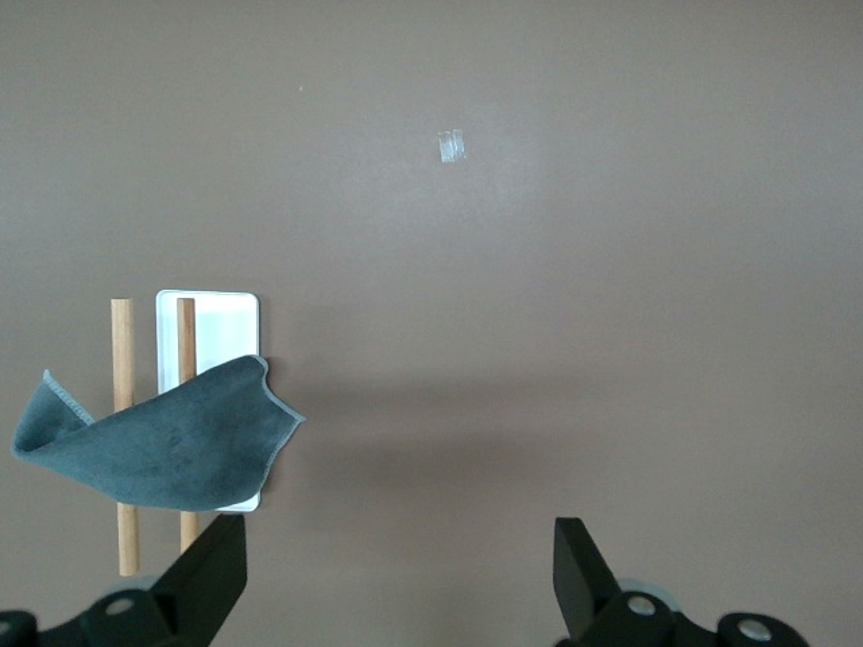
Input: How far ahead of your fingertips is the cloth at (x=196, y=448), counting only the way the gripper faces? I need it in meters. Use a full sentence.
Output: The forward distance from the fingertips along the gripper's axis to the cloth at (x=196, y=448) is 0.285 meters.
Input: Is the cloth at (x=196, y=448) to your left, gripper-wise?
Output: yes
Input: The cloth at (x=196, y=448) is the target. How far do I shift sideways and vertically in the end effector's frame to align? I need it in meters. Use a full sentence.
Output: In the gripper frame, pointing the fingers straight at the cloth at (x=196, y=448) calls for a shift of 0.200 meters to the left and 0.067 meters down.
